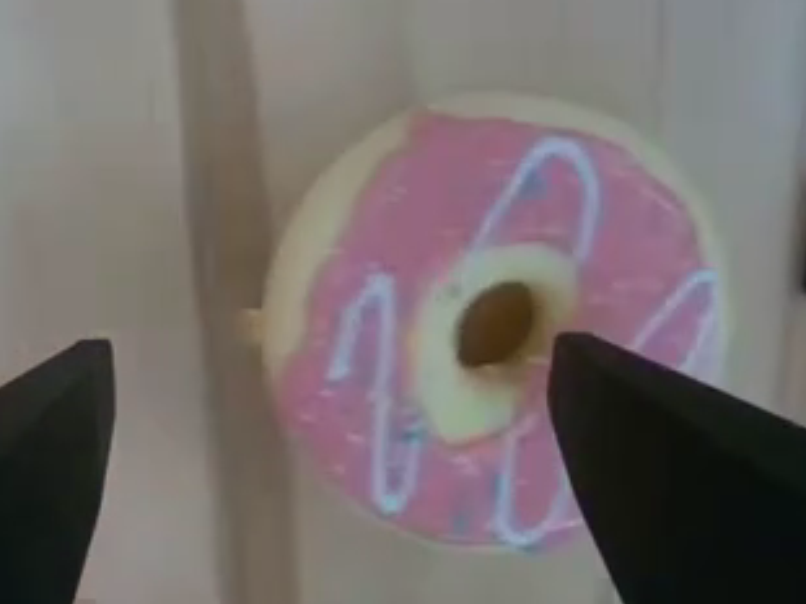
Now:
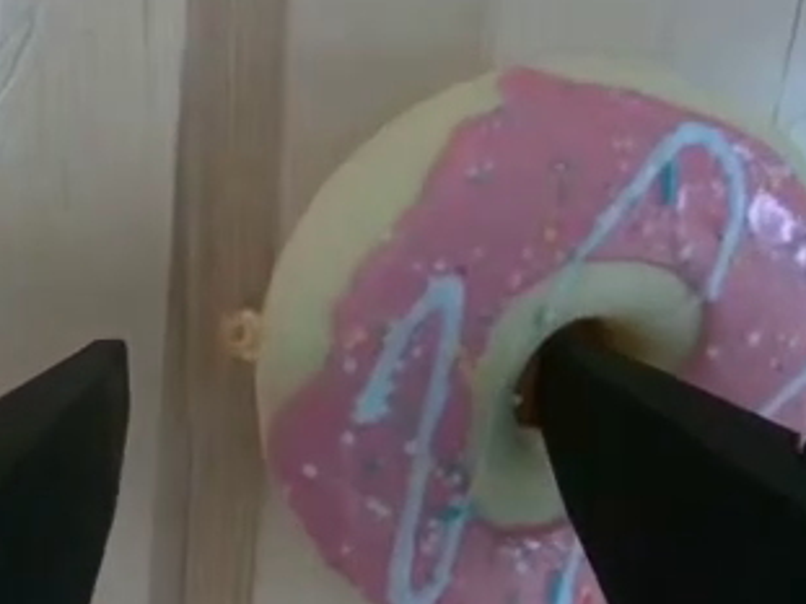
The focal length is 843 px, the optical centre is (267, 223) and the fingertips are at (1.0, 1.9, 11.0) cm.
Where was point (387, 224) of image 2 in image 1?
[332, 242]
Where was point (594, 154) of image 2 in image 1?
[477, 171]
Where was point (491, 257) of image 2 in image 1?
[409, 256]
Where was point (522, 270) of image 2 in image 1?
[433, 261]
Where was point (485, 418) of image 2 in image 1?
[424, 368]
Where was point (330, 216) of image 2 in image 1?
[297, 239]
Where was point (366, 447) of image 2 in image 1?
[340, 397]
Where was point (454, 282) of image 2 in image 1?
[385, 276]
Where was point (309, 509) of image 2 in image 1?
[309, 443]
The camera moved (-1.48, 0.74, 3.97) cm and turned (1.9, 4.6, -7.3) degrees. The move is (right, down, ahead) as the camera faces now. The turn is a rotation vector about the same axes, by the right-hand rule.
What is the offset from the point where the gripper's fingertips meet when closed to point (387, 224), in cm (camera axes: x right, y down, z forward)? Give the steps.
Match in image 1: (332, 242)
Lens distortion: small
Corrected for the turn = (332, 242) rotated by (-1.9, -4.6, 7.3) degrees = (260, 274)
Parallax in x = 260 - 387 = -127 px
Pixels from centre = 260 - 267 = -7 px
Depth = (focal length × move right - pixels from centre × move ahead) / parallax = (843 × (-1.48) - (-7) × 3.97) / (-127) = (-1247.64 - (-27.79)) / (-127) = -1219.85 / (-127) = 9.6 cm
Right of the camera = (x - centre x) × depth / focal length = (387 - 267) × 9.6 / 843 = 1.4 cm
Down from the camera = (y - centre y) × depth / focal length = (224 - 223) × 9.6 / 843 = 0.0 cm
Offset = (right, down, depth) - fingertips = (1.4, 0.0, 9.6) - (1.0, 1.9, 11.0) = (0.4, -1.9, -1.4) cm
Between the fingers? no
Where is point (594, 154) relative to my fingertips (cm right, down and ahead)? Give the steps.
Match in image 1: (477, 171)
Lens distortion: small
Corrected for the turn = (477, 171) rotated by (-1.9, -4.6, 7.3) degrees = (409, 222)
Parallax in x = 409 - 594 = -185 px
Pixels from centre = 409 - 267 = 142 px
Depth = (focal length × move right - pixels from centre × move ahead) / parallax = (843 × (-1.48) - 142 × 3.97) / (-185) = (-1247.64 - 563.74) / (-185) = -1811.38 / (-185) = 9.8 cm
Right of the camera = (x - centre x) × depth / focal length = (594 - 267) × 9.8 / 843 = 3.8 cm
Down from the camera = (y - centre y) × depth / focal length = (154 - 223) × 9.8 / 843 = -0.8 cm
Offset = (right, down, depth) - fingertips = (3.8, -0.8, 9.8) - (1.0, 1.9, 11.0) = (2.8, -2.7, -1.2) cm
Between the fingers? no
